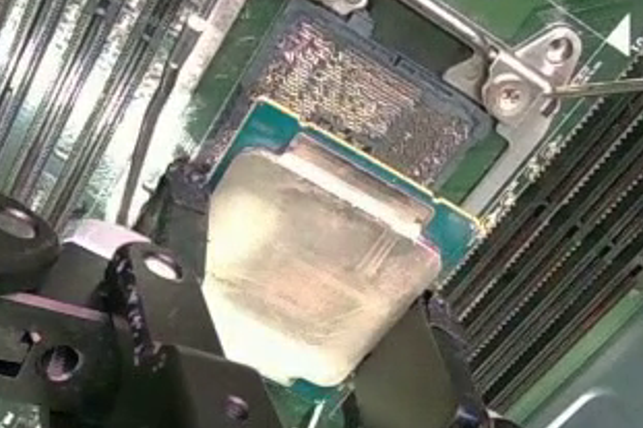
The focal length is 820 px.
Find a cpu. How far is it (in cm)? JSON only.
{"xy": [321, 245], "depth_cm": 14.3}
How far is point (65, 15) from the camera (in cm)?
16.6
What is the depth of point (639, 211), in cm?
18.8
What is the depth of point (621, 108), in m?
0.174
